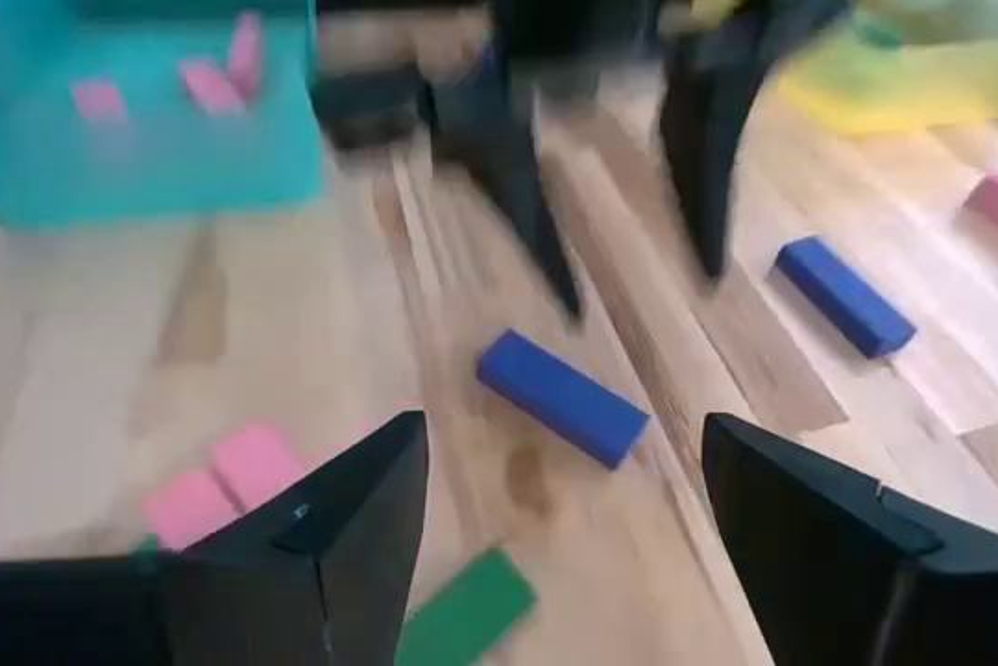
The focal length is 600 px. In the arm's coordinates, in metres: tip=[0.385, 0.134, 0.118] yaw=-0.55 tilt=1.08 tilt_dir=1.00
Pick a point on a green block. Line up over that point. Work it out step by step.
Green block: pixel (472, 611)
Where the gripper would land: (542, 631)
Gap right in the picture ≈ -0.024 m
Gap up in the picture ≈ 0.002 m
Picture right, in the arm's axes = (cos(yaw), sin(yaw)) = (cos(-0.55), sin(-0.55)) = (0.853, -0.523)
Picture up, in the arm's axes = (-sin(yaw), cos(yaw)) = (0.523, 0.853)
Move = gap right * picture right + gap up * picture up = -0.024 * (0.853, -0.523) + 0.002 * (0.523, 0.853) = (-0.019, 0.014) m
Target = tip + move = (0.385, 0.134) + (-0.019, 0.014) = (0.366, 0.148) m
Length of the move = sqrt((-0.019)^2 + 0.014^2) = 0.024 m
Lined up before the move (within 0.02 m)? 0.024 >= 0.02, so no
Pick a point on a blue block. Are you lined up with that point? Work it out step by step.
Blue block: pixel (583, 413)
Where the gripper would land: (542, 631)
Gap right in the picture ≈ 0.018 m
Gap up in the picture ≈ 0.080 m
Picture right, in the arm's axes = (cos(yaw), sin(yaw)) = (cos(-0.55), sin(-0.55)) = (0.853, -0.523)
Picture up, in the arm's axes = (-sin(yaw), cos(yaw)) = (0.523, 0.853)
Move = gap right * picture right + gap up * picture up = 0.018 * (0.853, -0.523) + 0.080 * (0.523, 0.853) = (0.057, 0.059) m
Target = tip + move = (0.385, 0.134) + (0.057, 0.059) = (0.442, 0.193) m
Length of the move = sqrt(0.057^2 + 0.059^2) = 0.082 m
Lined up (within 0.02 m)? 0.082 >= 0.02, so no
